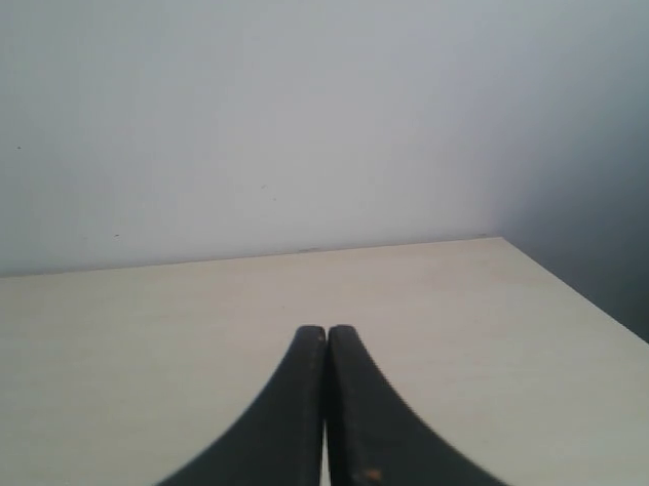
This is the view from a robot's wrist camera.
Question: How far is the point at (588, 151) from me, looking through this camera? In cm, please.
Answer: 75.0 centimeters

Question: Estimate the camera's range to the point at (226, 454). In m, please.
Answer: 0.069 meters

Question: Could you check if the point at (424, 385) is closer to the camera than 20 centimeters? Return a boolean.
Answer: false

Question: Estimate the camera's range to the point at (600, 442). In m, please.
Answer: 0.409 meters

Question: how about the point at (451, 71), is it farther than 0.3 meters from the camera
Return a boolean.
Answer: true

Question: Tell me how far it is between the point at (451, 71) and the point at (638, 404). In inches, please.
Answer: 17.0 inches

